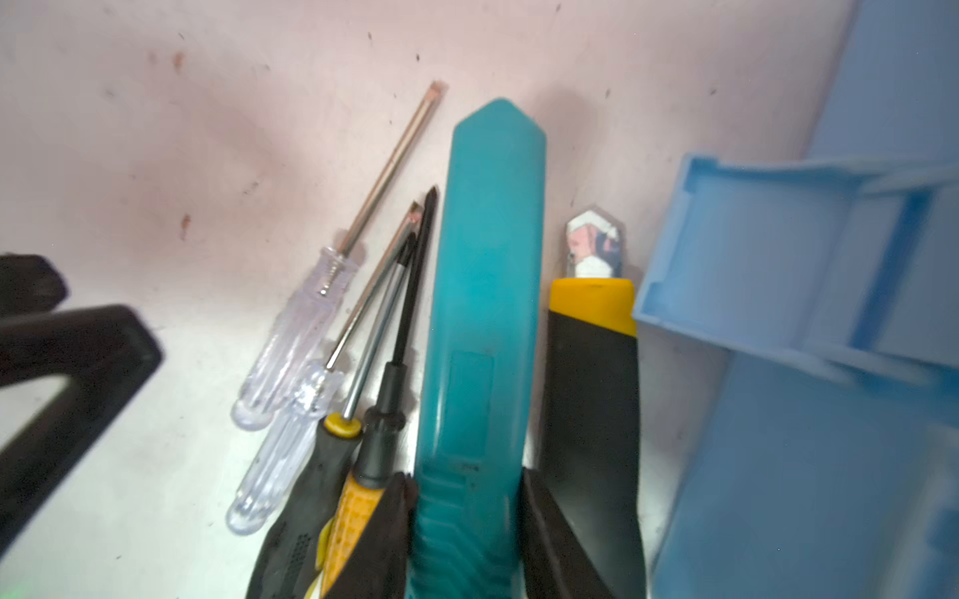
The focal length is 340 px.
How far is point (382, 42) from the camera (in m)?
0.13
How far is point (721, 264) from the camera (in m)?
0.09
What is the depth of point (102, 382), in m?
0.07
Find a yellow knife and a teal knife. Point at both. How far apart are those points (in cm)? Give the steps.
Yellow knife: pixel (591, 363), depth: about 11.6 cm
Teal knife: pixel (487, 260), depth: about 8.3 cm
Gap in the image plane: about 4.9 cm
Depth gap = 11.6 - 8.3 = 3.3 cm
Straight-line distance = sqrt(gap in the image plane^2 + depth gap^2) = sqrt(4.9^2 + 3.3^2) = 5.9 cm
